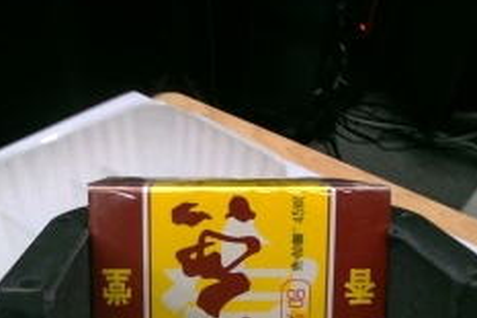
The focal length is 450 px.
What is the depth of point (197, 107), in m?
0.554
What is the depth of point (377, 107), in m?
1.849
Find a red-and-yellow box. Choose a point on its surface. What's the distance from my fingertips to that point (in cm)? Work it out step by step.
Where the fingertips would meet: pixel (230, 228), depth: about 11.2 cm
Red-and-yellow box: pixel (240, 261), depth: about 8.4 cm
Ahead = object depth - fingertip depth = 8.4 - 11.2 = -2.8 cm
Right of the fingertips: about 0.0 cm
Down from the fingertips: about 0.4 cm
Straight-line distance = sqrt(ahead^2 + right^2 + down^2) = sqrt((-2.8)^2 + 0.0^2 + 0.4^2) = 2.8 cm
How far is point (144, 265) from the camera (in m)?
0.084
